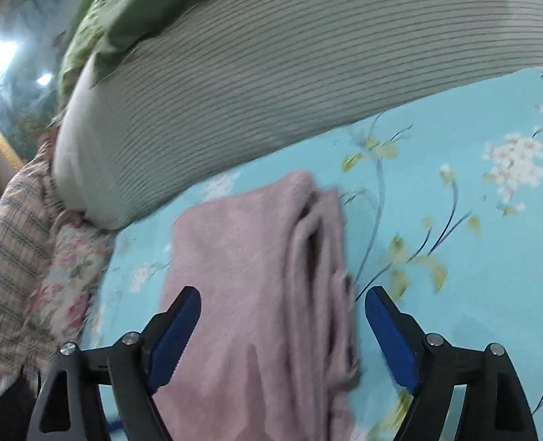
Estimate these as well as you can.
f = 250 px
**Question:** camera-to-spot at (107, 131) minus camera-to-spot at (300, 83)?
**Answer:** It's 0.091 metres farther away.

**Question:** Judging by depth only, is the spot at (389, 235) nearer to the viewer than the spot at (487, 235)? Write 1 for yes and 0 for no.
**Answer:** 0

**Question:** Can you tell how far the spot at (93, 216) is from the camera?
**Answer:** The depth is 0.608 metres.

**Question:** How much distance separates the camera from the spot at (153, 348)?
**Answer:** The depth is 0.068 metres.

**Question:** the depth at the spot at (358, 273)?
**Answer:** Around 0.180 metres.

